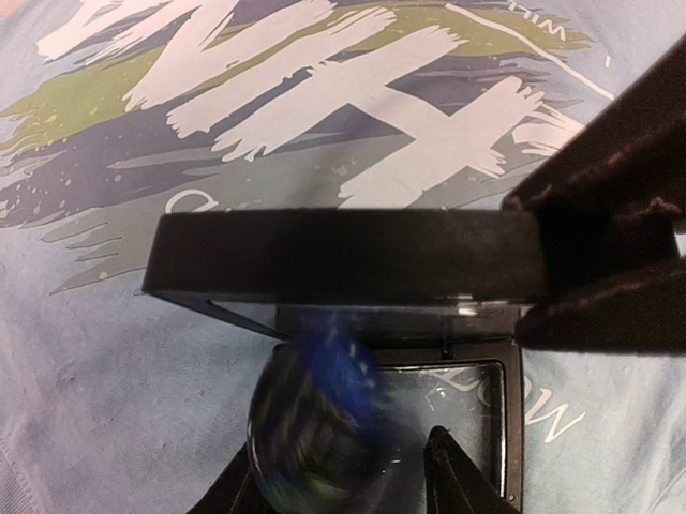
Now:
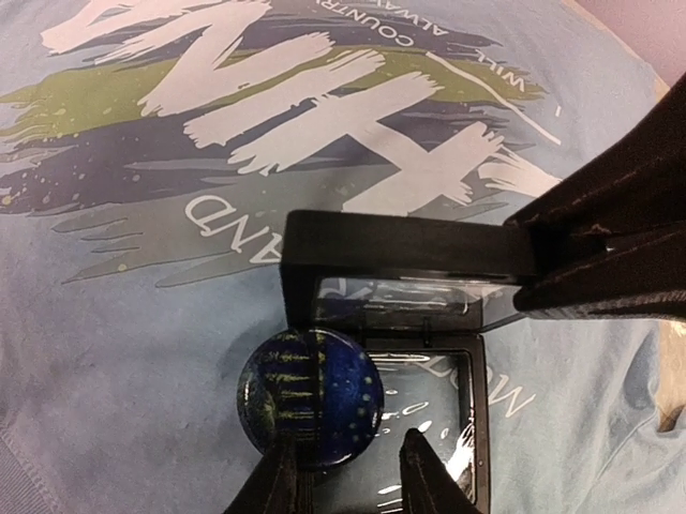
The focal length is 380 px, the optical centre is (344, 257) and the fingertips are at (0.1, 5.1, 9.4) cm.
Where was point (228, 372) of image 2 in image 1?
[208, 388]
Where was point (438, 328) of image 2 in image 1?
[461, 333]
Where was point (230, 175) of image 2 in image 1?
[214, 164]
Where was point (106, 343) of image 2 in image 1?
[87, 356]
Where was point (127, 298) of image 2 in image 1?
[106, 308]
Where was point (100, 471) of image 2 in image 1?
[84, 485]
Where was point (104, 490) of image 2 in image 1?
[86, 504]
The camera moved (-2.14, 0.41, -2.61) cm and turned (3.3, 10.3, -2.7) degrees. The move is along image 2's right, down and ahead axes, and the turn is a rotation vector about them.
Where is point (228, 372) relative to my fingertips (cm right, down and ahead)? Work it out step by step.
In image 1: (208, 388)
Lens distortion: significant, but it mostly cancels in the depth
Without the rotation = (208, 388) rotated by (-3.3, -10.3, 2.7) degrees = (113, 417)
Shift in x = 113 − 228 = -115 px
Pixels from centre = 113 − 344 = -231 px
Depth = (focal length × move right − pixels from centre × move ahead) ÷ shift = (380 × (-2.14) − (-231) × (-2.61)) ÷ (-115) = (-813.2 − 602.91) ÷ (-115) = -1416.11 ÷ (-115) = 12.3 cm
Right of the camera ≈ -4.0 cm
Down from the camera ≈ 4.0 cm
Offset = (right, down, depth) − fingertips = (-4.0, 4.0, 12.3) − (0.1, 5.1, 9.4) = (-4.1, -1.1, 2.9) cm
Would the fingertips close on that exact spot? no
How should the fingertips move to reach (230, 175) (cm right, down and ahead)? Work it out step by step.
In image 1: (214, 164)
Lens distortion: small
Without the rotation = (214, 164) rotated by (-3.3, -10.3, 2.7) degrees = (139, 172)
Shift in x = 139 − 230 = -91 px
Pixels from centre = 139 − 344 = -205 px
Depth = (focal length × move right − pixels from centre × move ahead) ÷ shift = (380 × (-2.14) − (-205) × (-2.61)) ÷ (-91) = (-813.2 − 535.05) ÷ (-91) = -1348.25 ÷ (-91) = 14.8 cm
Right of the camera ≈ -4.6 cm
Down from the camera ≈ -3.4 cm
Offset = (right, down, depth) − fingertips = (-4.6, -3.4, 14.8) − (0.1, 5.1, 9.4) = (-4.7, -8.5, 5.4) cm
Would the fingertips close on that exact spot? no
